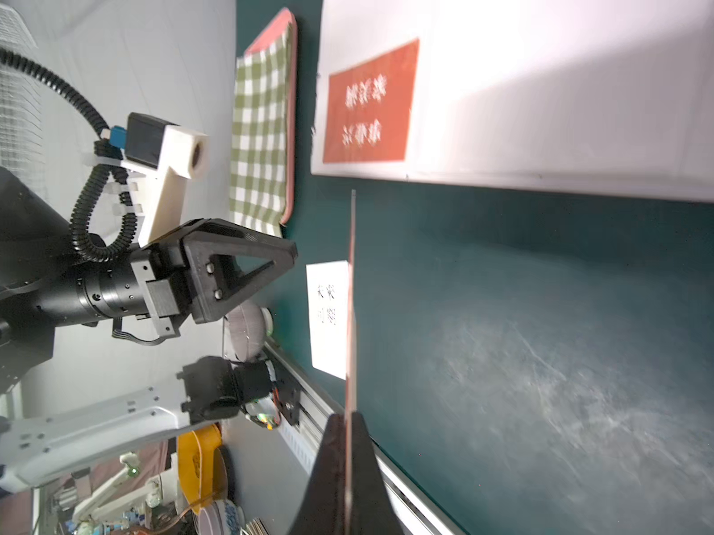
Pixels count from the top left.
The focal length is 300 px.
Pixel [78, 349] is less than 0.4 m from camera, true?
A. Yes
B. No
Answer: B. No
What's the camera-distance offset of pixel [160, 206] beyond pixel [690, 181]?
A. 0.069 m
B. 0.042 m
C. 0.114 m
Answer: B. 0.042 m
Could you estimate how far pixel [190, 58] is from the camera?
A. 3.811 m
B. 1.131 m
C. 2.076 m
D. 0.616 m
Answer: D. 0.616 m
